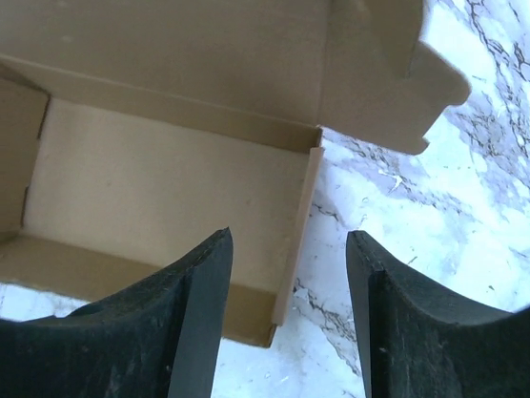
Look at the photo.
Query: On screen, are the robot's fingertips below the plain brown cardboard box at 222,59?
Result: Yes.
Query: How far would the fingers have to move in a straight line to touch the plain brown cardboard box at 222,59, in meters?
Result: The gap is 0.07 meters.
